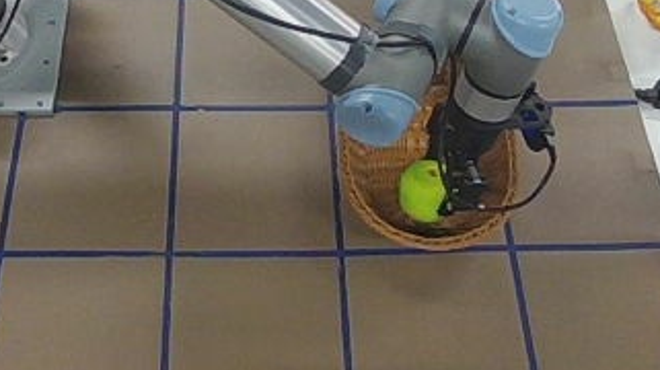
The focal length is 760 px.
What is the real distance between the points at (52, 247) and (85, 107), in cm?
23.5
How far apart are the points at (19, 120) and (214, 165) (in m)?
0.316
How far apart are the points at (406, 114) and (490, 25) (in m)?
0.145
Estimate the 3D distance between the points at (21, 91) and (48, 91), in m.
0.041
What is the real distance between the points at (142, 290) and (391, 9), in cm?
50.4
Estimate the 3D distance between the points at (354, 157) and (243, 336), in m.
0.290
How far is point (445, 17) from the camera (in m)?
0.820
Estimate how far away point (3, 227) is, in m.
1.088
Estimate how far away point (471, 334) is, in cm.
100.5
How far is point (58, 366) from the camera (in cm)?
99.1
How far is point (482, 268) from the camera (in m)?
1.052
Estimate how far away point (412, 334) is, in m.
1.006
